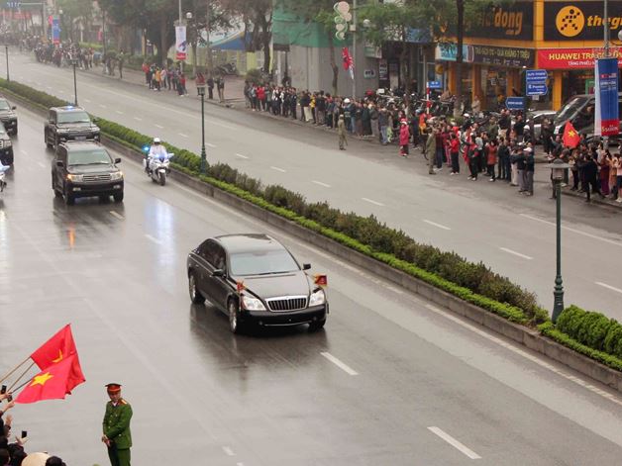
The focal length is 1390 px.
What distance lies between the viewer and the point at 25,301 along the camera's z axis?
29.5 m

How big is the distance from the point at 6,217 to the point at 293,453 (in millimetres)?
24313

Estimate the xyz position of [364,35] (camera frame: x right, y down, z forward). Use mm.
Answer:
(2636, -9679, 68099)

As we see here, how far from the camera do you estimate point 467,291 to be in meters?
27.8

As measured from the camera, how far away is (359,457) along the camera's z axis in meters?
18.9

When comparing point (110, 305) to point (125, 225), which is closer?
point (110, 305)

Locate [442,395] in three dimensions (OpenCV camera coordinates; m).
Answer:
(2.07, 2.57, 22.05)

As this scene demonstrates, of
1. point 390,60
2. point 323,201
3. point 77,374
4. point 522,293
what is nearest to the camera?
point 77,374

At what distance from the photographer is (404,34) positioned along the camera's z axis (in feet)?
211

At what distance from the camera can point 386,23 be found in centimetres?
6375

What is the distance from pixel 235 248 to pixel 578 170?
714 inches

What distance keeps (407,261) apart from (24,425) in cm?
1251

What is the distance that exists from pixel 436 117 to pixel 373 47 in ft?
71.2

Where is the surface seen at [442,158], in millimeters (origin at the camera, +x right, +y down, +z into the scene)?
(4683, -2652, 49837)

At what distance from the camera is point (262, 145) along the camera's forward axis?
2301 inches

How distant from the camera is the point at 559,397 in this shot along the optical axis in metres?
22.0

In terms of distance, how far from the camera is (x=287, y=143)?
5909 centimetres

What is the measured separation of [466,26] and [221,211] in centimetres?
2706

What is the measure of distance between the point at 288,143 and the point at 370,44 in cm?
1779

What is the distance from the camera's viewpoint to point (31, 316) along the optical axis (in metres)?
28.0

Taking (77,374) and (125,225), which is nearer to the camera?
(77,374)

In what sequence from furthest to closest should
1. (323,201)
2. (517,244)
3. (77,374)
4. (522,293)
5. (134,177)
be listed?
(134,177) → (323,201) → (517,244) → (522,293) → (77,374)

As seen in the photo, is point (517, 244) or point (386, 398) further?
point (517, 244)
